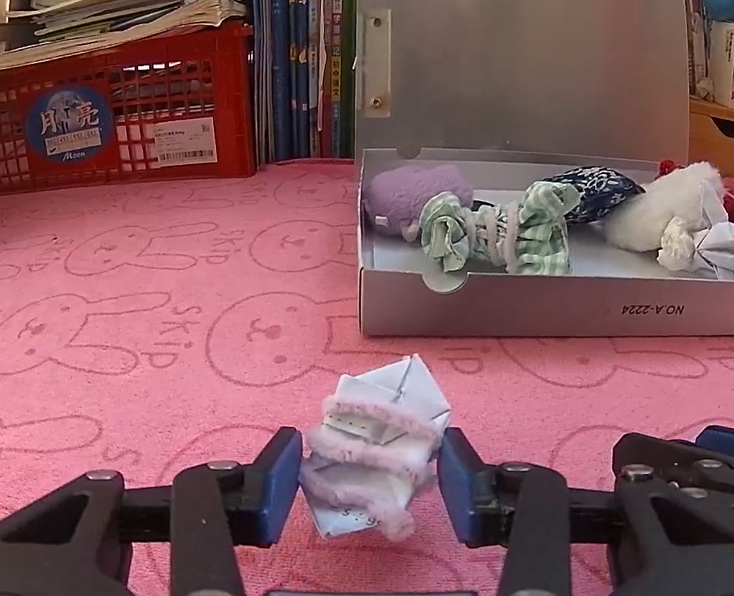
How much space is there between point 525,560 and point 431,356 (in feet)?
0.591

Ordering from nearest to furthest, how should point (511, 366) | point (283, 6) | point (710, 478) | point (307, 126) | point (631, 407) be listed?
point (710, 478), point (631, 407), point (511, 366), point (283, 6), point (307, 126)

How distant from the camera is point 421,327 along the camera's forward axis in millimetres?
257

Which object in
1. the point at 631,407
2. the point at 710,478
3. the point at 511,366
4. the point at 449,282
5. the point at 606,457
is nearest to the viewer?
the point at 710,478

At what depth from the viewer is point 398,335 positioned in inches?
10.23

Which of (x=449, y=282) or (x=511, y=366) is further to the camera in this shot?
(x=449, y=282)

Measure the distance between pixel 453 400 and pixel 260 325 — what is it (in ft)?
0.344

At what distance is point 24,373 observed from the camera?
0.763 ft

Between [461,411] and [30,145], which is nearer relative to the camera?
[461,411]

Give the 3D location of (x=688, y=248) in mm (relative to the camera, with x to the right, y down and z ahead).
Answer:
(199, -32, 299)

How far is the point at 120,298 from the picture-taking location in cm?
29.5

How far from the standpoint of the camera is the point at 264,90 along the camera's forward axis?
468mm

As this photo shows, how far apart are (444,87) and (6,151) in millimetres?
449

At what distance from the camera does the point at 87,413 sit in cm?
21.2

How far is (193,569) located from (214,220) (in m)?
0.351

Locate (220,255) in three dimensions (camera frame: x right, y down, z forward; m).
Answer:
(-0.093, -0.027, 0.342)

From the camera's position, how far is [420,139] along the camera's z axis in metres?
0.463

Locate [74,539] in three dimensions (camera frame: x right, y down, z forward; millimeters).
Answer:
(-45, 37, 70)

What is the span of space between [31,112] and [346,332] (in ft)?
1.417

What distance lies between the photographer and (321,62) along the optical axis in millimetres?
461

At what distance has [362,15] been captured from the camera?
1.437 ft

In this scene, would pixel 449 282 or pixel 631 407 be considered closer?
pixel 631 407

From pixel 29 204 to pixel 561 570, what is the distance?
0.543m
